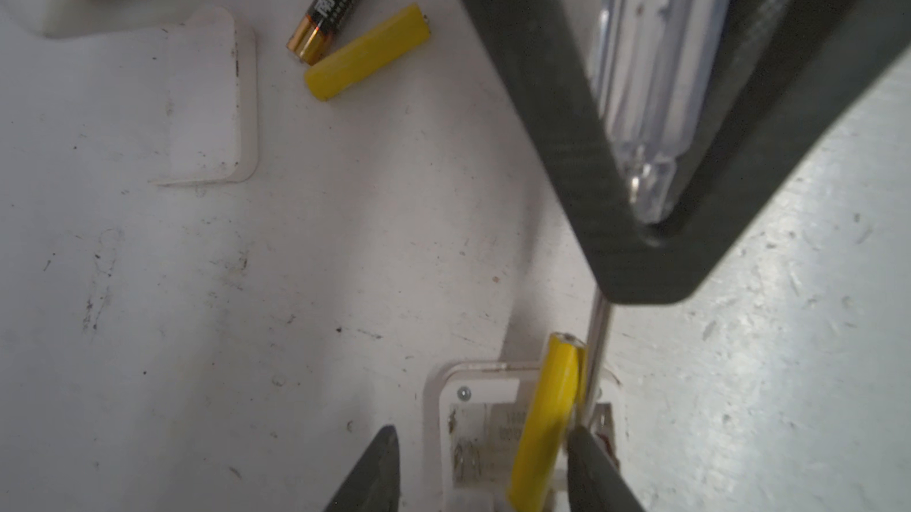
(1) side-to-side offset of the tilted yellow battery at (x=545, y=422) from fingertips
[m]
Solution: 0.021 right
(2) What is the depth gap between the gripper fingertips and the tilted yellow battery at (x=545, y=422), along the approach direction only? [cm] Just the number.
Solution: 1.0
